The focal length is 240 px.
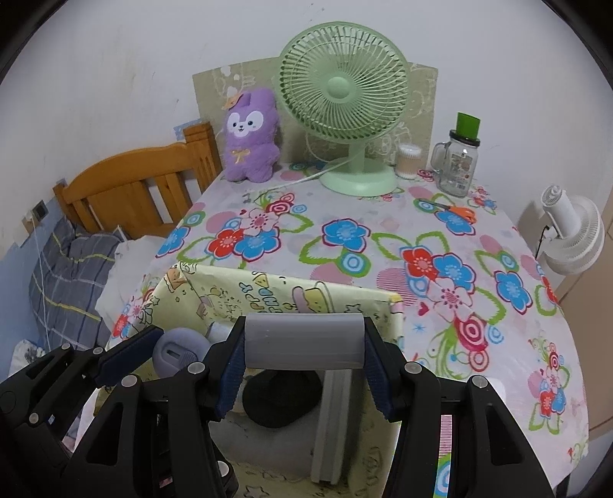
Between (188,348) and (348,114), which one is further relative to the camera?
(348,114)

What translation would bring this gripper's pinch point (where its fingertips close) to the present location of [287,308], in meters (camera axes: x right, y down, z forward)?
(-0.014, 0.000, 0.059)

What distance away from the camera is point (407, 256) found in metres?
0.317

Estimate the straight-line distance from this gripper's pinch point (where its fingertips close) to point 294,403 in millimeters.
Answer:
90

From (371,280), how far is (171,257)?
12.27 inches

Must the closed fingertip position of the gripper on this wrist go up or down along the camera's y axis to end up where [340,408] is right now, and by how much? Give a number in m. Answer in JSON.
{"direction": "down", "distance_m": 0.068}

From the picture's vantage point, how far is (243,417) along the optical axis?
177 millimetres

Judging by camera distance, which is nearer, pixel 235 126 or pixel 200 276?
pixel 200 276

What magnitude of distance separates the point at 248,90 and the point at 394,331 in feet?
1.904

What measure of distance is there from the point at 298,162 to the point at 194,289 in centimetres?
46.9

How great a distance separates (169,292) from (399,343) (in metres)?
0.186

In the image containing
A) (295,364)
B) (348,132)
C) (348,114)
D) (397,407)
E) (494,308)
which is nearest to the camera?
(397,407)

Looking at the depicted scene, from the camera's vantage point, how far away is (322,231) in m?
0.366

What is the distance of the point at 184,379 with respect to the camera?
6.8cm

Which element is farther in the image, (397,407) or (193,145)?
(193,145)

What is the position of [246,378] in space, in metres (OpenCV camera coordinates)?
(-0.053, 0.107, 0.195)

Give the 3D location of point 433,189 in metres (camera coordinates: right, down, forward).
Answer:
(0.290, -0.163, 0.455)

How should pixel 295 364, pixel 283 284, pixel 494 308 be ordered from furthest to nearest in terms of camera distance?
pixel 494 308 > pixel 283 284 > pixel 295 364

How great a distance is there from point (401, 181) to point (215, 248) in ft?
1.358

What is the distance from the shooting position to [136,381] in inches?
2.42

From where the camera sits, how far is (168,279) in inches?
7.23

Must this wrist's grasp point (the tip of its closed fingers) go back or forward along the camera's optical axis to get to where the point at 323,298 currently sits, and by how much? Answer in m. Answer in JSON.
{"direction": "forward", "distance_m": 0.042}

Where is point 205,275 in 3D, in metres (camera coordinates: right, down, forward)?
(-0.083, 0.011, 0.188)

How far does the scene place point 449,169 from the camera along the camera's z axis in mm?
406

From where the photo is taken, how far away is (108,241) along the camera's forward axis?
0.682 m

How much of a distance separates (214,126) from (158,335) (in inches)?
22.78

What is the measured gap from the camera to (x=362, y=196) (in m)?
0.437
